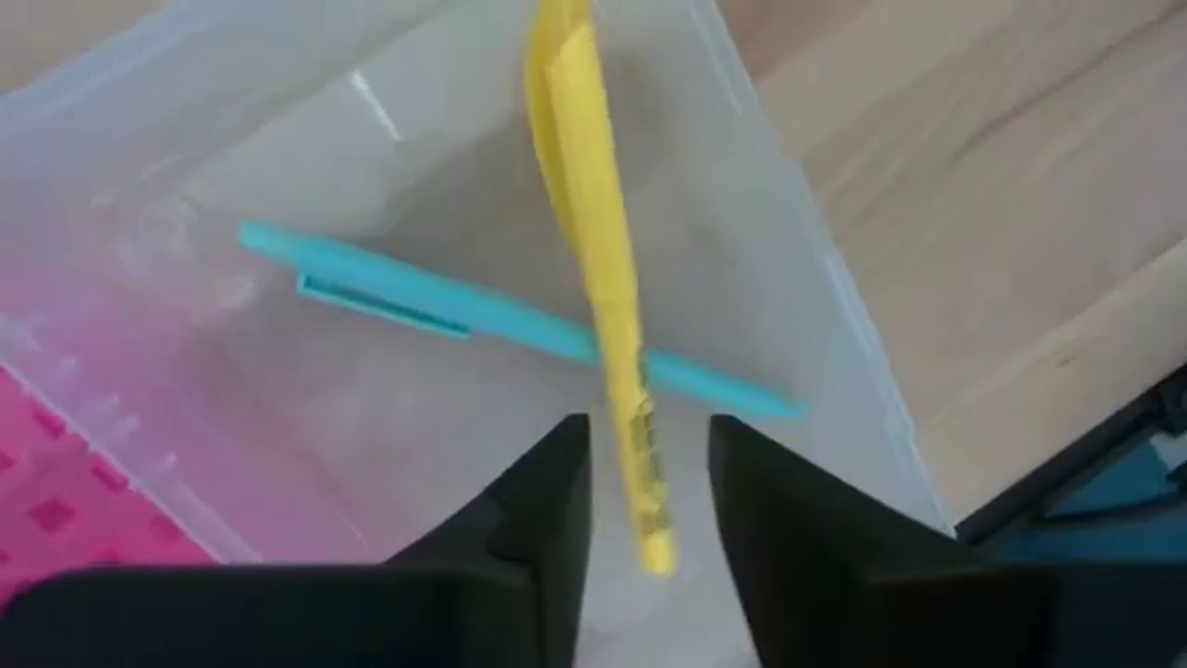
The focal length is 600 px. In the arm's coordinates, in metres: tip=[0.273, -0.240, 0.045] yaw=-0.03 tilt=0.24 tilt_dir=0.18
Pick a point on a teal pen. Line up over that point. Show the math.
Teal pen: pixel (501, 325)
Going straight down, the gripper lands at: (625, 403)
Gap right in the image ≈ -0.023 m
Gap up in the image ≈ 0.011 m
Image right, in the arm's axes = (cos(yaw), sin(yaw)) = (cos(-0.03), sin(-0.03)) = (1.000, -0.030)
Image up, in the arm's axes = (-sin(yaw), cos(yaw)) = (0.030, 1.000)
Move = gap right · image right + gap up · image up = -0.023 · (1.000, -0.030) + 0.011 · (0.030, 1.000) = (-0.023, 0.012) m
Target = tip + move = (0.273, -0.240) + (-0.023, 0.012) = (0.250, -0.228) m
Distance to move = √((-0.023)² + 0.012²) = 0.026 m
Lined up before the move (within 0.02 m)? 0.026 ≥ 0.02, so no
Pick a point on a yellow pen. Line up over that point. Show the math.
Yellow pen: pixel (603, 295)
Going straight down, the gripper lands at: (625, 403)
Gap right in the image ≈ -0.004 m
Gap up in the image ≈ 0.023 m
Image right, in the arm's axes = (cos(yaw), sin(yaw)) = (cos(-0.03), sin(-0.03)) = (1.000, -0.030)
Image up, in the arm's axes = (-sin(yaw), cos(yaw)) = (0.030, 1.000)
Move = gap right · image right + gap up · image up = -0.004 · (1.000, -0.030) + 0.023 · (0.030, 1.000) = (-0.003, 0.023) m
Target = tip + move = (0.273, -0.240) + (-0.003, 0.023) = (0.270, -0.217) m
Distance to move = √((-0.003)² + 0.023²) = 0.023 m
Lined up before the move (within 0.02 m)? 0.023 ≥ 0.02, so no
